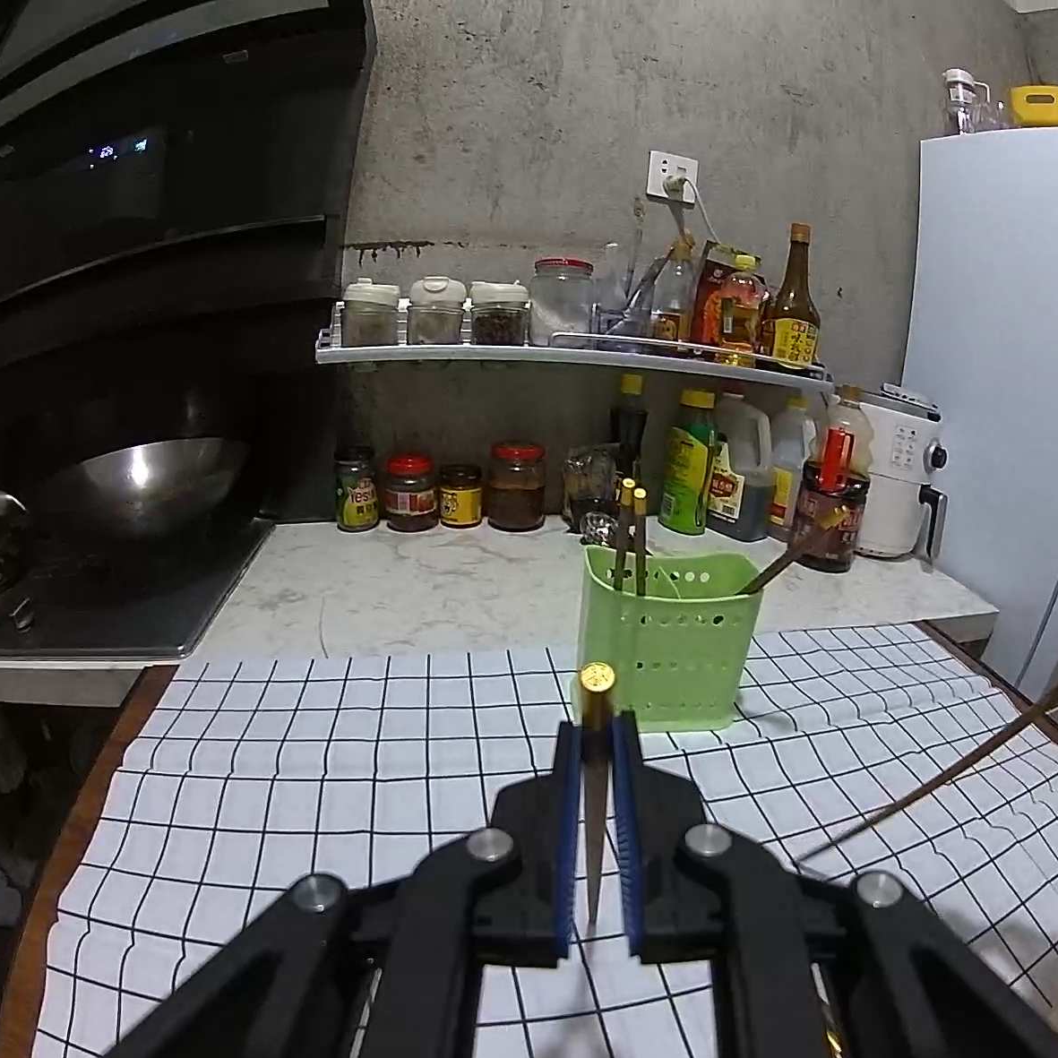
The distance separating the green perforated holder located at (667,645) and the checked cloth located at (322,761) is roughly 28.1 cm.
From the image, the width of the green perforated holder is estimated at 13.9 cm.
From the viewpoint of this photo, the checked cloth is 37.0 cm away.
